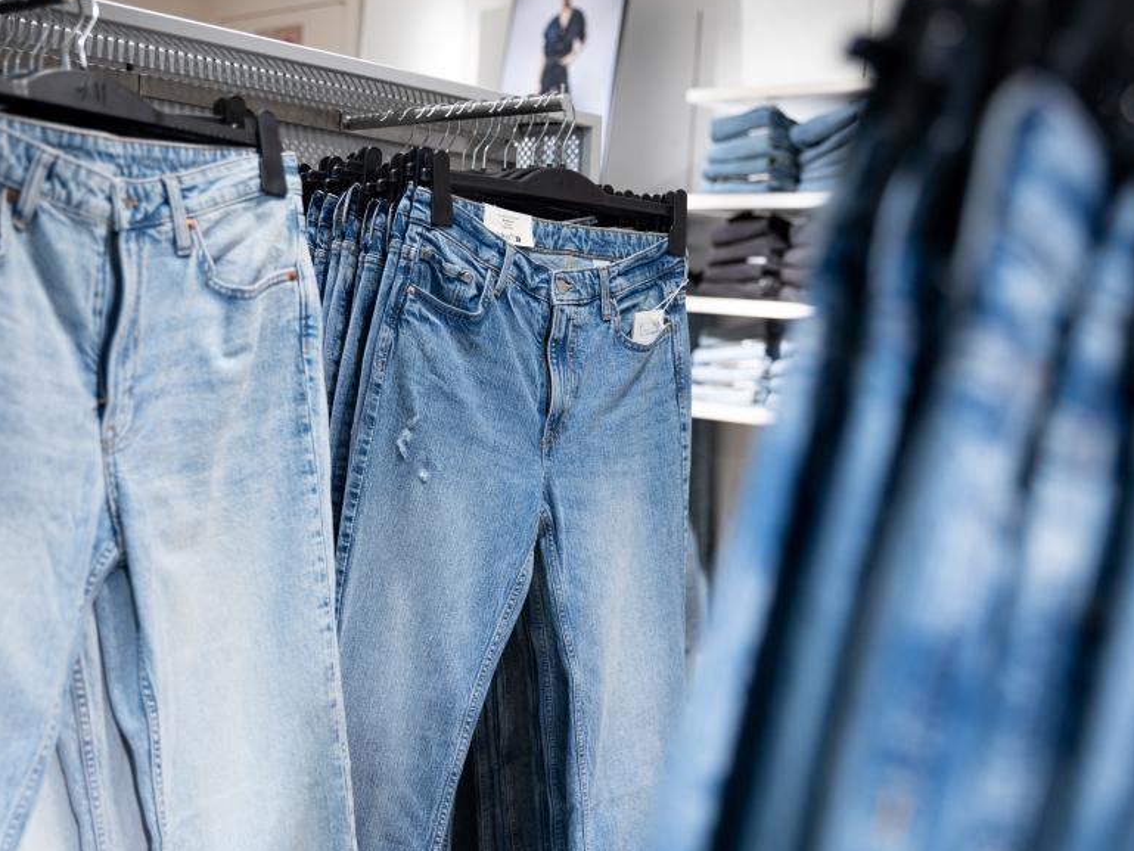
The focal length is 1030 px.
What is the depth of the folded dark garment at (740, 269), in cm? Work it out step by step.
Opposite edges: (702, 276), (779, 265)
True size ~ 22.0 cm
Apparent size = sqrt((779 - 702)**2 + (276 - 265)**2) = 78 px
Depth = focal length * true size / apparent size = 1030 * 22.0 / 78 = 290.5 cm
